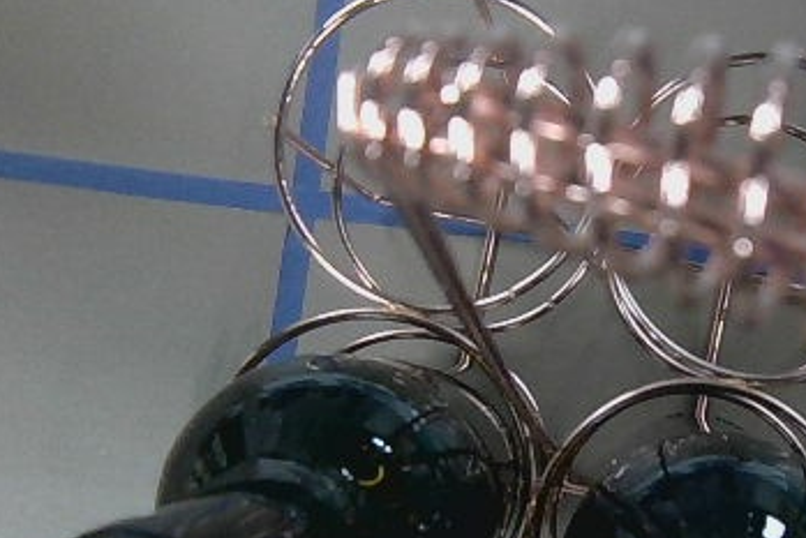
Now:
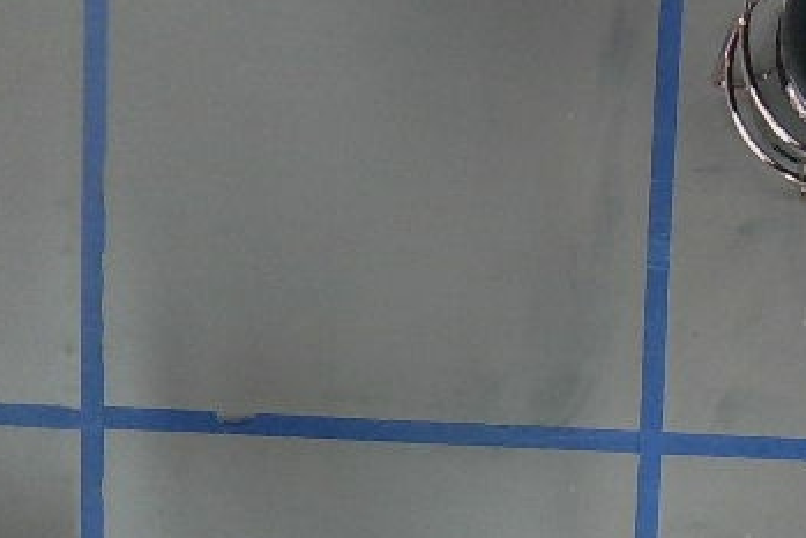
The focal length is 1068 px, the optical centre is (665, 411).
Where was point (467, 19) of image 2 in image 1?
[42, 340]
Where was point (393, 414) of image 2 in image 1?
out of view
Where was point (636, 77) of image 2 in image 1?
hidden
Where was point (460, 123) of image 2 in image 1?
[21, 458]
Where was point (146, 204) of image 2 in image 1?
out of view
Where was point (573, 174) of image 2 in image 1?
hidden
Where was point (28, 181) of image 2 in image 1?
out of view
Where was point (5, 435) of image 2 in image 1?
out of view
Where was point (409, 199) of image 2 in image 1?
out of view
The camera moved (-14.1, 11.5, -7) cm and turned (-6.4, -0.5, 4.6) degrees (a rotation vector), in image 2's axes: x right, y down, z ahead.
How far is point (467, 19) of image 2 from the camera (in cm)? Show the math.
In image 1: (42, 340)
Lens distortion: small
Corrected for the turn = (42, 340) rotated by (6.4, 0.5, -4.6) degrees = (39, 270)
Disparity in x = 39 - 467 = -428 px
Pixels from centre = 39 - 665 = -626 px
Depth = (focal length * move right - pixels from centre * move ahead) / disparity = (1068 * (-14.1) - (-626) * (-7)) / (-428) = (-15058.8 - 4382) / (-428) = -19440.8 / (-428) = 45.4 cm
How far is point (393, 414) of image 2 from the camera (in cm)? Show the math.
In image 1: out of view, so can't triangulate
Estimated depth ≈ 46.8 cm
